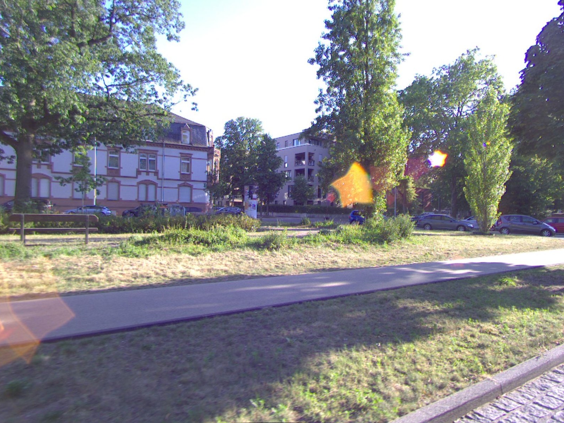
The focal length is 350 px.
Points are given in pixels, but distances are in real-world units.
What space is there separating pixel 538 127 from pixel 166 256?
27.5 feet

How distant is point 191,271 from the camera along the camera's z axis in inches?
274

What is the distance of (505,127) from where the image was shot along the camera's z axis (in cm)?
802

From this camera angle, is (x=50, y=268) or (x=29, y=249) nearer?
(x=50, y=268)

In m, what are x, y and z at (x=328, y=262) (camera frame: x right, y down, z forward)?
(1.21, 1.29, 9.21)

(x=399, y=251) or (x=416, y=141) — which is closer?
(x=399, y=251)

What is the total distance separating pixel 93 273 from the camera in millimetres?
6358

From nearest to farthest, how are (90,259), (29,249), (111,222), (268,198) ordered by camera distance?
(90,259) → (29,249) → (111,222) → (268,198)

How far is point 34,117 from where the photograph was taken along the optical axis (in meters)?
23.0

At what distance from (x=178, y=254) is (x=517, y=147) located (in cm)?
824

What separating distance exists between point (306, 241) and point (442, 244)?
6.20 meters

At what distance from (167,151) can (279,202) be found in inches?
925

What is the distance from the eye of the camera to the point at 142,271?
6.79 metres

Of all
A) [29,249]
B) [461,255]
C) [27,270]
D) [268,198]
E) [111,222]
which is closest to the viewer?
[27,270]

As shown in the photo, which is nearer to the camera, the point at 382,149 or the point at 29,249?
the point at 29,249

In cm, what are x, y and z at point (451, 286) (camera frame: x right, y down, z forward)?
(322, 137, 665)

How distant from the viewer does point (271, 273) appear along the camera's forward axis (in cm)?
741

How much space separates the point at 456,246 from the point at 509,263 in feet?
12.8

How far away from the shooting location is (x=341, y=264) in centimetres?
886

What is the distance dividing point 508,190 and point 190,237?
4264 cm

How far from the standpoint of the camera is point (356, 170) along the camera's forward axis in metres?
22.6

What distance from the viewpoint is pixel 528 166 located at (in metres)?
36.9

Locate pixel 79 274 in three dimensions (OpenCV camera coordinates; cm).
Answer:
(-372, 111, 629)
